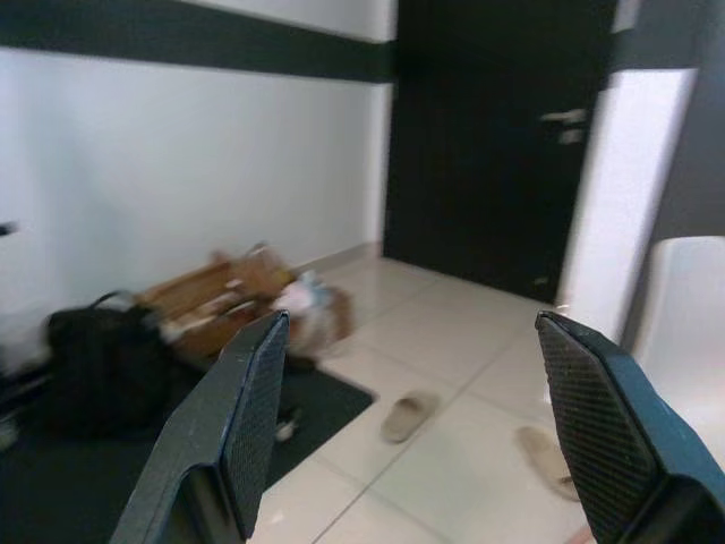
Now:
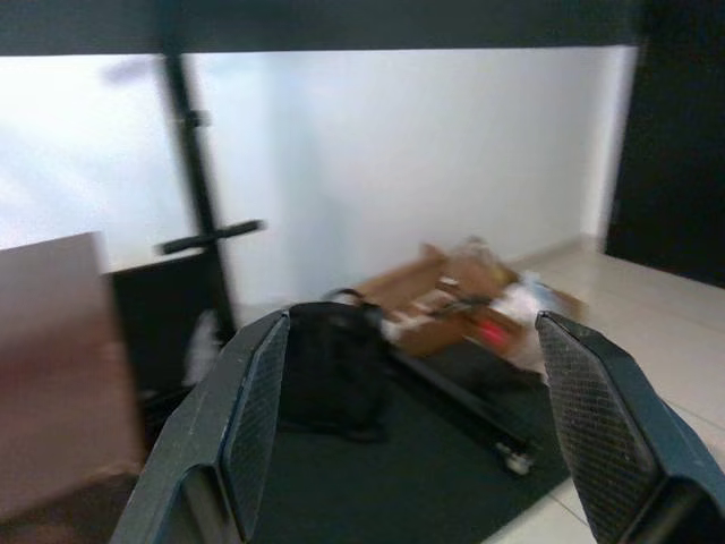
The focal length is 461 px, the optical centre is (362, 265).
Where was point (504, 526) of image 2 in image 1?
[269, 489]
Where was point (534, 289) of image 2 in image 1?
[311, 286]
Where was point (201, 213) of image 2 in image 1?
out of view
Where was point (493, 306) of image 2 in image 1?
[273, 304]
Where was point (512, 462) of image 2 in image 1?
[280, 430]
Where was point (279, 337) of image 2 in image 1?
on the gripper
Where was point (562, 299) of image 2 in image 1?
[333, 294]
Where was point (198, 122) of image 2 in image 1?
out of view
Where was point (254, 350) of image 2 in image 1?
on the gripper
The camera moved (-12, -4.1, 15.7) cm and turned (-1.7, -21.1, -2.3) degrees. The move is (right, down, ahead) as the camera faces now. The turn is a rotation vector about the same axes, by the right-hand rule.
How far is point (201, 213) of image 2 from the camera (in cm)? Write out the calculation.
Match in image 1: out of view, so can't triangulate
Depth ≈ 98.8 cm
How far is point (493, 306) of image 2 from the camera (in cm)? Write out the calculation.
Match in image 1: (273, 304)
Lens distortion: small
With the camera's turn undone = (273, 304) rotated by (1.7, 21.1, 2.3) degrees = (443, 290)
Disparity in x = 443 - 493 = -50 px
Pixels from centre = 443 - 362 = 81 px
Depth = (focal length * move right - pixels from centre * move ahead) / disparity = (461 * (-12) - 81 * 15.7) / (-50) = (-5532 - 1271.7) / (-50) = -6803.7 / (-50) = 136.1 cm
